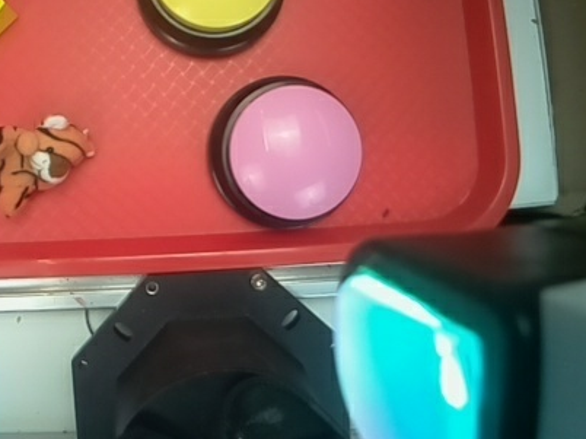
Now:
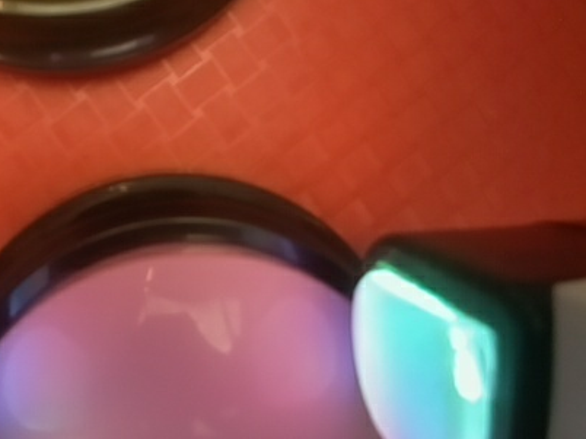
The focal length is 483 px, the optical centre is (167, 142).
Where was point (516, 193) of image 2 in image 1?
[388, 66]
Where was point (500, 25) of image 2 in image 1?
[368, 9]
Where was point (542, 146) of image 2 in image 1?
[395, 48]
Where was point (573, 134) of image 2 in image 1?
[408, 41]
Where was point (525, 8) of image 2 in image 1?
[377, 0]
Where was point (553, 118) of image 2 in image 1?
[398, 37]
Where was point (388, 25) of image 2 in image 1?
[326, 18]
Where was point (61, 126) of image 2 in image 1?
[225, 71]
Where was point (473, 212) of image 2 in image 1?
[371, 76]
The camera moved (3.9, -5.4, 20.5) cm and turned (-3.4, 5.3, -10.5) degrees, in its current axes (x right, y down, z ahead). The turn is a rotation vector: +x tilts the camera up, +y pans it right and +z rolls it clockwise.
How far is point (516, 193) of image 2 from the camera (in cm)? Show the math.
Match in image 1: (388, 66)
Lens distortion: too large to triangulate
Depth by eye ≈ 10.8 cm
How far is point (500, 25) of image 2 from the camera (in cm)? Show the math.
Match in image 1: (368, 9)
Lens distortion: too large to triangulate
Depth by eye ≈ 10.7 cm
